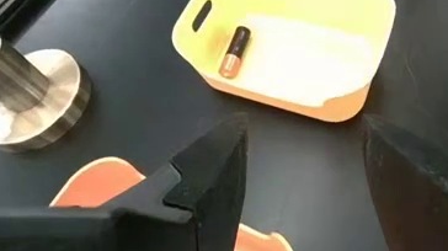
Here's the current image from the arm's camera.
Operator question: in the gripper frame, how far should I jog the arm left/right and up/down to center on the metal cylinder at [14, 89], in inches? 9.0 inches to the left, 3.0 inches down
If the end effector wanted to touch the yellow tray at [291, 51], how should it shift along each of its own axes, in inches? 0.3 inches to the right, 2.1 inches down, 9.8 inches forward
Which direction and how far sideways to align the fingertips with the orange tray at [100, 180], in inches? 4.9 inches to the left
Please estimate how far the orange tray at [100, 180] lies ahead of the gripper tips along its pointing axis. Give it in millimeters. around 128 millimeters
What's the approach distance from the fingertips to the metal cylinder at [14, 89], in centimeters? around 21.4 centimeters
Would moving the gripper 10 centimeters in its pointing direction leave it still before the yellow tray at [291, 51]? yes
